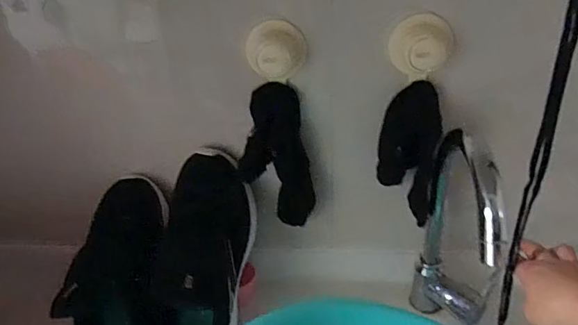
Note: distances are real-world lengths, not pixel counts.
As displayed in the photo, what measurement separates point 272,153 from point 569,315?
0.343 m

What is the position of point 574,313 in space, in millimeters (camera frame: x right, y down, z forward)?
(242, 128, 387)

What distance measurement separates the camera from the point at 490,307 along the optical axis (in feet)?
1.889

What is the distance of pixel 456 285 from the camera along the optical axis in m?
0.592

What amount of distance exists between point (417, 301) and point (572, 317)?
26.3 cm

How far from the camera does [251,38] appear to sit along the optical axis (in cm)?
51.3

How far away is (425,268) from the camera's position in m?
0.609

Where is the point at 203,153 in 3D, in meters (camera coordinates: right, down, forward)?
(-0.109, -0.012, 0.582)

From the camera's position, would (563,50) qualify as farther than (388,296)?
No

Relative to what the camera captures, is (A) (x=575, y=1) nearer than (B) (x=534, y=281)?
Yes

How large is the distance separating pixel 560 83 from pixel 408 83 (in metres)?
0.164

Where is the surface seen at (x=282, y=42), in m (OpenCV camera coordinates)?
(-0.007, -0.136, 0.513)

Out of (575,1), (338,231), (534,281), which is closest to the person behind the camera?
(575,1)

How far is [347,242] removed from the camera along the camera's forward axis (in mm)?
646

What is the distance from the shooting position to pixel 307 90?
1.798 feet

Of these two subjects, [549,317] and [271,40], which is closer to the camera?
[549,317]

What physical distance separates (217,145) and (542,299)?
39.5 centimetres

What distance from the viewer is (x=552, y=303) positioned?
0.412 metres

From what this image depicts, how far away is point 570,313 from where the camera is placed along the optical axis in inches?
15.40

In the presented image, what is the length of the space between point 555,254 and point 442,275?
0.463 feet

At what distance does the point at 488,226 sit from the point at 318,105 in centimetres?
24.8

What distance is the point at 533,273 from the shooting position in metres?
0.465

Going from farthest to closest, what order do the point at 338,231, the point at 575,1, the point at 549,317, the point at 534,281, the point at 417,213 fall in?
the point at 338,231, the point at 417,213, the point at 534,281, the point at 549,317, the point at 575,1
